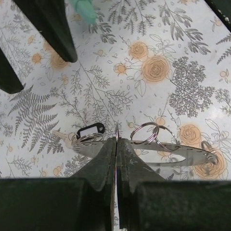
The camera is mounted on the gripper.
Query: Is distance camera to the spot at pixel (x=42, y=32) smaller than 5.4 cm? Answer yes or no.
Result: no
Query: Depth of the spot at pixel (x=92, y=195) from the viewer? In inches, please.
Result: Close to 1.7 in.
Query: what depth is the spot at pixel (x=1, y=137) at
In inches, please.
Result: 15.4 in or so.
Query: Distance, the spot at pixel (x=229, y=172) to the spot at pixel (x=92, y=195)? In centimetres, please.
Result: Approximately 25.1 cm.
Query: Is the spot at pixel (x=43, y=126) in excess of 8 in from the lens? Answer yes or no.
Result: yes
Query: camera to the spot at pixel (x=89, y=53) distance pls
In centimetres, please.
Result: It's about 34.8 cm away.
